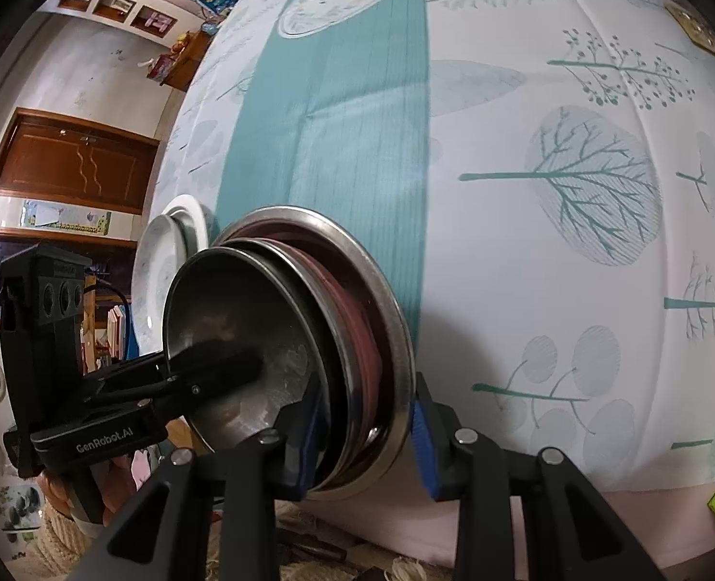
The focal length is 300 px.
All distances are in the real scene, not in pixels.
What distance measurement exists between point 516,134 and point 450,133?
0.04 metres

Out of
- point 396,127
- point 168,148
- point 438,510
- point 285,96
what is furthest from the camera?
point 168,148

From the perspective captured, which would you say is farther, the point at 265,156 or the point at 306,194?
the point at 265,156

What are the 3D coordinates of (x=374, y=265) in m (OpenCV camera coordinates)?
(0.006, -0.010, 0.112)

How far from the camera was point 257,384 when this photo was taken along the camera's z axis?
0.15 metres

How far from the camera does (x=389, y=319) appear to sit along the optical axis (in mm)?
110

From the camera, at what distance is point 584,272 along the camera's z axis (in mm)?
118

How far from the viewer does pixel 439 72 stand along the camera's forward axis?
0.16 metres

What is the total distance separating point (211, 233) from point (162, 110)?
3.65 meters

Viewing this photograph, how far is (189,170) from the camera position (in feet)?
1.10

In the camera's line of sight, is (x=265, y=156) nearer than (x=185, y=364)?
No

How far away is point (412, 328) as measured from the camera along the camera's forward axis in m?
0.17

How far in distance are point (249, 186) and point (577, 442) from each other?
31.6 centimetres

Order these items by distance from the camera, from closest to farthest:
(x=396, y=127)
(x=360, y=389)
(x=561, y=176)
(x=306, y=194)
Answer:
(x=360, y=389)
(x=561, y=176)
(x=396, y=127)
(x=306, y=194)

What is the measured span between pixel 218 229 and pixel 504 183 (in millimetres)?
258

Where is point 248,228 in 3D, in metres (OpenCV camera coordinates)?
(-0.056, -0.032, 0.143)

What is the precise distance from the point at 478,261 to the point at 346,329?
0.09 meters

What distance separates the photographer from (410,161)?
17.1cm

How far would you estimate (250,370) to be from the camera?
0.15 metres

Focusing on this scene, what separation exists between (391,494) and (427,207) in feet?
0.61

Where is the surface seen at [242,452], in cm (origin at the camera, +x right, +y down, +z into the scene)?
(-3.2, 4.4, 6.9)

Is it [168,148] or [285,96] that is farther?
[168,148]

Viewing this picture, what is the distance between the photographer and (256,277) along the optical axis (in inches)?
5.38
